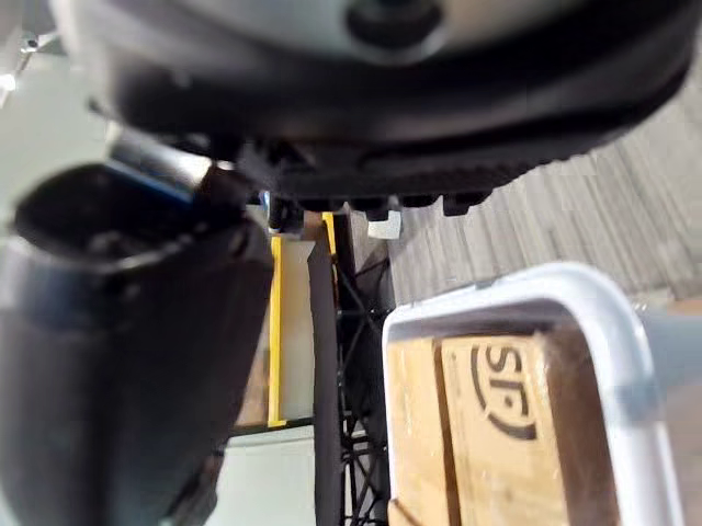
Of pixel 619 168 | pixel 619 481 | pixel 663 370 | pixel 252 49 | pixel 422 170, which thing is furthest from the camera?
pixel 619 168

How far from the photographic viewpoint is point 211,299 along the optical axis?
0.06 meters

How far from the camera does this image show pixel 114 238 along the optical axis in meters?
0.05

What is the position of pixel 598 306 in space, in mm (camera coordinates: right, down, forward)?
(109, 17, 151)

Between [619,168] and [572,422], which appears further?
[619,168]

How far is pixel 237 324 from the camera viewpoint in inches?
2.59

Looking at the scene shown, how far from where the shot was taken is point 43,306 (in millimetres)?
45

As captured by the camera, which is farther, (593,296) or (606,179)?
(606,179)

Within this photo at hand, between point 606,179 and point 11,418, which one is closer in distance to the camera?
point 11,418

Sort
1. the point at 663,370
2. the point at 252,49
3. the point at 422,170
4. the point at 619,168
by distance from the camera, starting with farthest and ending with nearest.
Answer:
the point at 619,168, the point at 663,370, the point at 422,170, the point at 252,49

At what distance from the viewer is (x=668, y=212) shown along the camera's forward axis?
0.70 meters

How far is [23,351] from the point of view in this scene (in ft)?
0.15

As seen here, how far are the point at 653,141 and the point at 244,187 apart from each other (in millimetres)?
975

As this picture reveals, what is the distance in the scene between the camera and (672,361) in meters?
0.18

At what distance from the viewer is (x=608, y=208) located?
0.81 meters

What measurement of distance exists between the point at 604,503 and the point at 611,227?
0.85 m

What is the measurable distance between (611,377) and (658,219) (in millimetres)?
803

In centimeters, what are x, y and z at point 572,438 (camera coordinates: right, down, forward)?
(10.3, 8.2, 16.0)

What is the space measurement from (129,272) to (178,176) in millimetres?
18

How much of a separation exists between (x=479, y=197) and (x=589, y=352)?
0.389ft

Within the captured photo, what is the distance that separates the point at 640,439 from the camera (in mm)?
131

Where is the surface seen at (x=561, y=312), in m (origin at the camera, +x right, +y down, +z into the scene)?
(0.105, 0.022, 0.172)

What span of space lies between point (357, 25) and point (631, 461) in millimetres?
178
